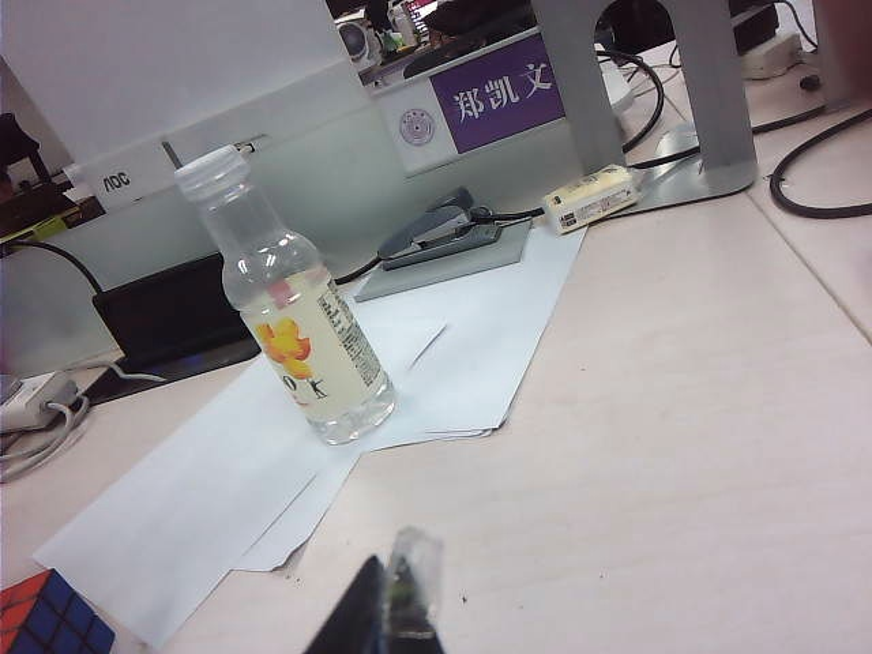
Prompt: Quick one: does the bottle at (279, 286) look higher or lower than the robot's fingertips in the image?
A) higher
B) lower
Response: A

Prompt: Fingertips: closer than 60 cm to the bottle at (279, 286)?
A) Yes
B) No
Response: A

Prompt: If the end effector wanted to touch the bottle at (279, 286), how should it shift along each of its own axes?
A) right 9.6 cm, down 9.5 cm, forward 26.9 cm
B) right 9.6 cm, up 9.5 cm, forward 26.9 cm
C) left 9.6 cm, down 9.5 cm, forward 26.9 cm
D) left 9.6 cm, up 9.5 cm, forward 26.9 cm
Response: C

